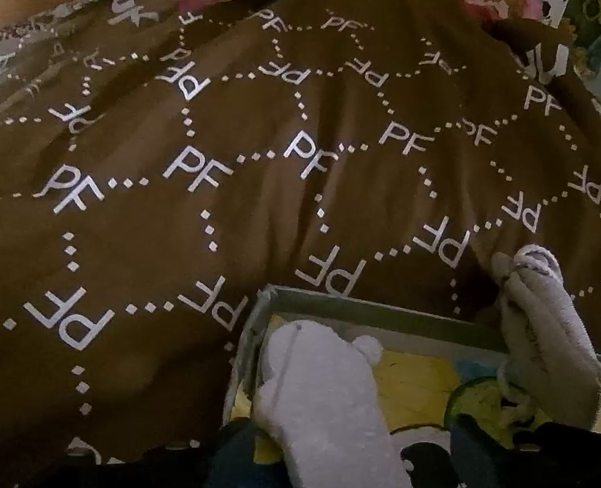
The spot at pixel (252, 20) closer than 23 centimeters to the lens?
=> No.
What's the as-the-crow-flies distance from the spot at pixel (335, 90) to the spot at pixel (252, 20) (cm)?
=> Looks like 9.9 centimeters.
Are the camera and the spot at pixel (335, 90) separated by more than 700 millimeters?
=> No.
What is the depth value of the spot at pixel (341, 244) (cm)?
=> Depth: 26.1 centimeters.
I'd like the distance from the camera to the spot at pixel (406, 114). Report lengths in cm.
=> That's 30.9 centimeters.
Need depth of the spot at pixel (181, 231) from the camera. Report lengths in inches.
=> 9.1 inches.
